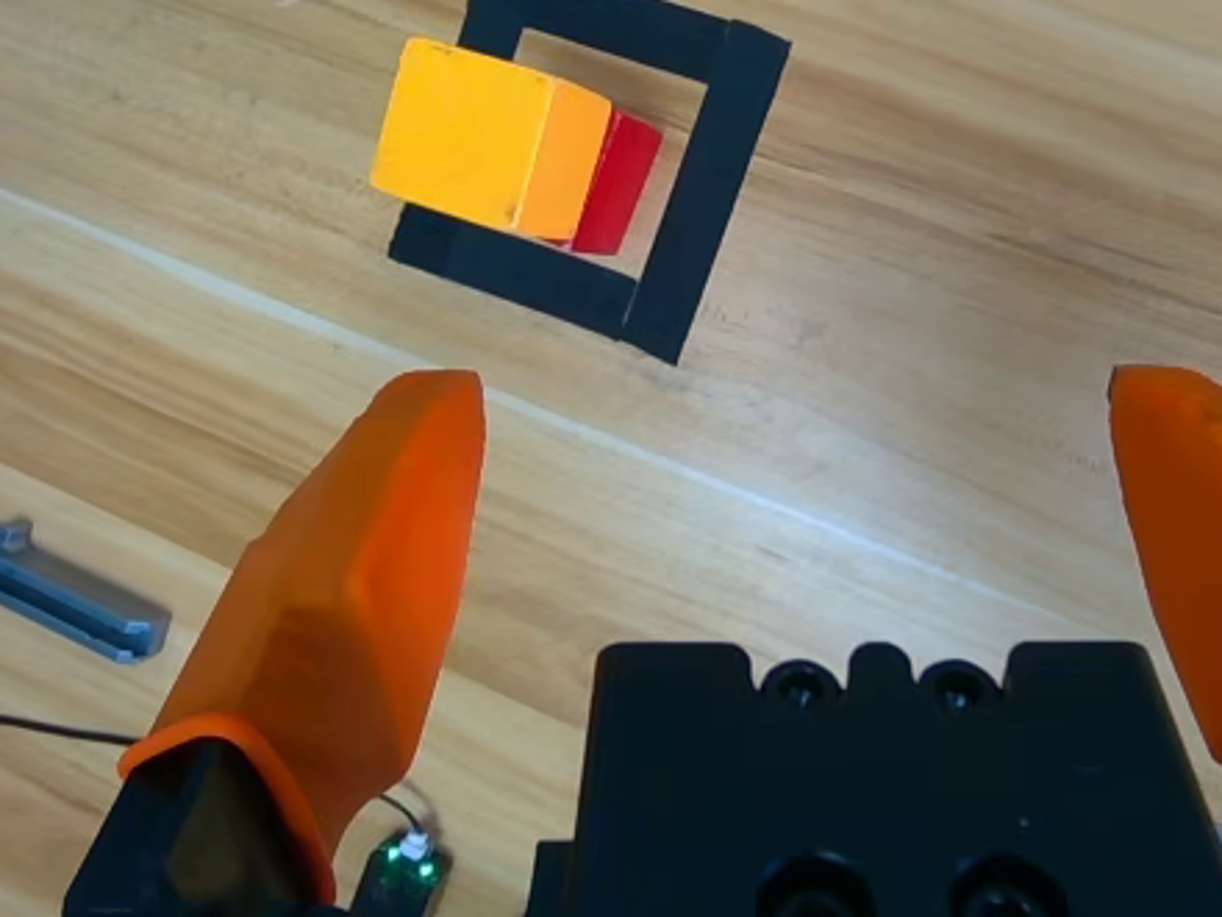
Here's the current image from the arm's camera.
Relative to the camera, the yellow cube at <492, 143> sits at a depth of 0.255 meters.
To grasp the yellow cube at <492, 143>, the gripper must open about 0.037 meters.
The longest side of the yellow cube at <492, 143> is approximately 0.053 meters.
